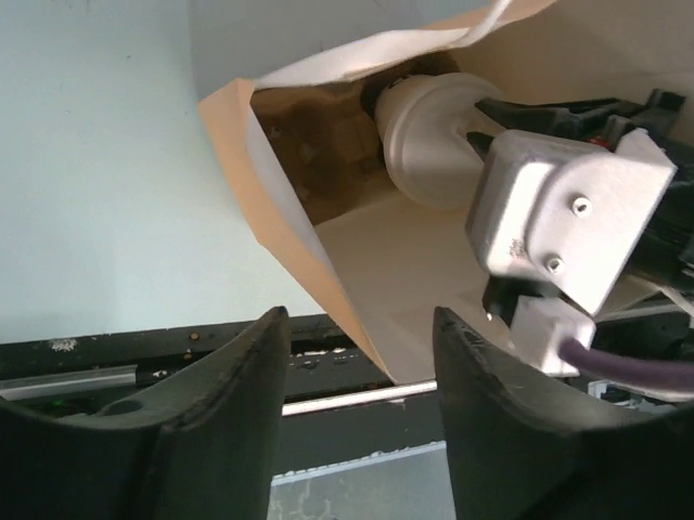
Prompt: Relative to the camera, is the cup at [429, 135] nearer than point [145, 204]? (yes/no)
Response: yes

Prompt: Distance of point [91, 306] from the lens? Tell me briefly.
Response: Seen from the camera, point [91, 306] lies at a depth of 38 centimeters.

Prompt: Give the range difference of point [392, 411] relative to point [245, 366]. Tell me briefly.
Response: Behind point [245, 366], at a greater camera distance, sits point [392, 411], by 38 centimeters.

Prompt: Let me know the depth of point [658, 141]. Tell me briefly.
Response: In camera coordinates, point [658, 141] has a depth of 18 centimeters.

